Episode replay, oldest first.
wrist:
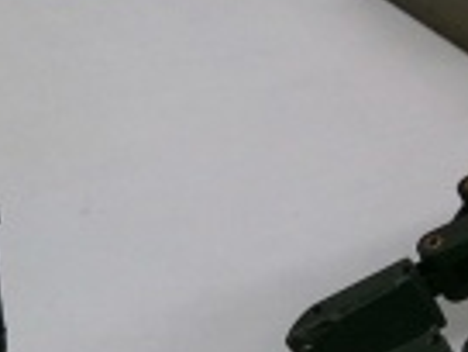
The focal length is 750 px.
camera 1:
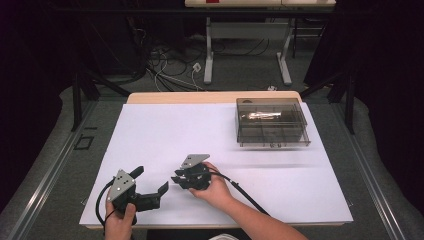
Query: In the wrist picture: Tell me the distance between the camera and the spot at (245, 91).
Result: ~367 mm
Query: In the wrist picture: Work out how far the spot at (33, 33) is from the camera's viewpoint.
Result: ~407 mm
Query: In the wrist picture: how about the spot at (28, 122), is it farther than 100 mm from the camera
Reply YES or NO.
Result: YES
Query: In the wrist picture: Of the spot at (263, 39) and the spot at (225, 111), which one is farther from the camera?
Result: the spot at (263, 39)
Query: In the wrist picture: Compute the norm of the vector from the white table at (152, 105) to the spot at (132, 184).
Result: ~62 mm
